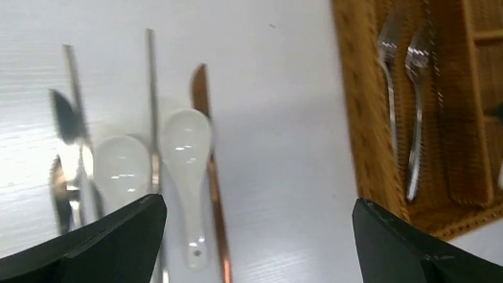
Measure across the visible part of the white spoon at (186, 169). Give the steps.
Physical size ≈ 12.3 cm
Edges: (186, 108), (186, 256)
Size in pixels = 256 - 108 = 148 px
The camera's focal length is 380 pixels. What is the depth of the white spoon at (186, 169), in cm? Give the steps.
Depth = focal length · physical size / size in pixels = 380 · 12.3 / 148 = 31.6 cm
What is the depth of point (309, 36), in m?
0.358
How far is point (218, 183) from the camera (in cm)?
32.5
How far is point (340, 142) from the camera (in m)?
0.375
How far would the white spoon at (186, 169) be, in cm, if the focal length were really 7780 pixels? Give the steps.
Depth = focal length · physical size / size in pixels = 7780 · 12.3 / 148 = 646.6 cm
